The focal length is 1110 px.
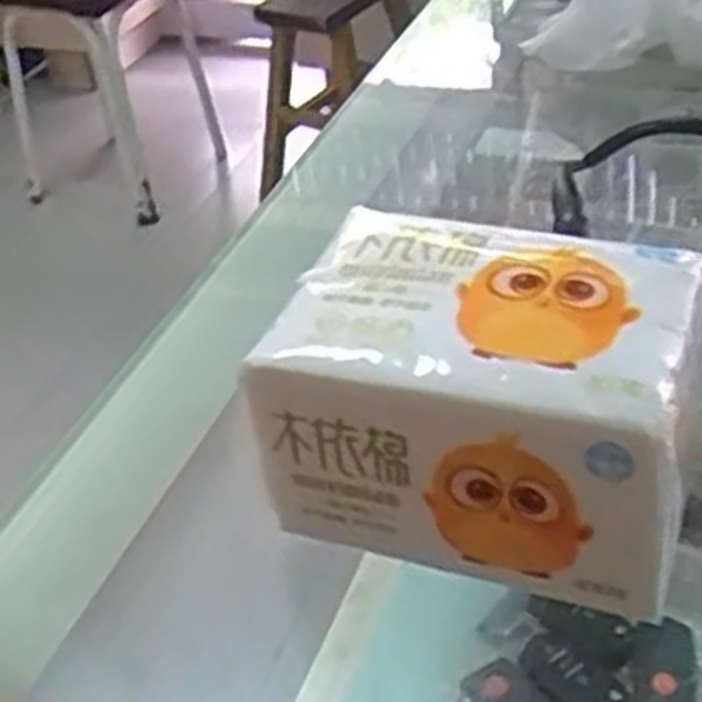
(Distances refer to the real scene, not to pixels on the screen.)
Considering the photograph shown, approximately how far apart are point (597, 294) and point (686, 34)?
0.320 meters

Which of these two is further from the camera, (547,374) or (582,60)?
(582,60)

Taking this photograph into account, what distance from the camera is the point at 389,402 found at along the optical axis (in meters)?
0.291

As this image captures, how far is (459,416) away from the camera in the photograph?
285 mm

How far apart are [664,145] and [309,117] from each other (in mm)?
1337

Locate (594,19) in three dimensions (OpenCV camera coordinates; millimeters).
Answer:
(134, -183, 593)

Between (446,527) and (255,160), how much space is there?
204.1 cm

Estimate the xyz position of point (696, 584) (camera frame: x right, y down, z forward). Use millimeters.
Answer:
(206, 140, 661)

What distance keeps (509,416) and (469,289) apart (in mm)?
45

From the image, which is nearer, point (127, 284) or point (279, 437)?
point (279, 437)

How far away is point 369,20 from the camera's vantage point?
2.026m

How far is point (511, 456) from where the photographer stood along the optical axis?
0.284 m

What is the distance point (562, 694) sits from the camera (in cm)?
62.7

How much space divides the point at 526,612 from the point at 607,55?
33.2 centimetres

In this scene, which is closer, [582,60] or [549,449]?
[549,449]

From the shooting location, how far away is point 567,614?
66.1 centimetres

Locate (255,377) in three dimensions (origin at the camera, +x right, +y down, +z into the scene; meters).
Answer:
(-0.025, 0.007, 0.301)

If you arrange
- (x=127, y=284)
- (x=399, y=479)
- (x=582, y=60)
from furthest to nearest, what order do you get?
1. (x=127, y=284)
2. (x=582, y=60)
3. (x=399, y=479)

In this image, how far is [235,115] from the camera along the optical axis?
7.697 feet

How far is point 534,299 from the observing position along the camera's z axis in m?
0.300

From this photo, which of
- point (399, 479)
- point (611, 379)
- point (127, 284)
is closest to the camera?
point (611, 379)

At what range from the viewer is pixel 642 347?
0.935 feet

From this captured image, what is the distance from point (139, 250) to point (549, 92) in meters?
1.473
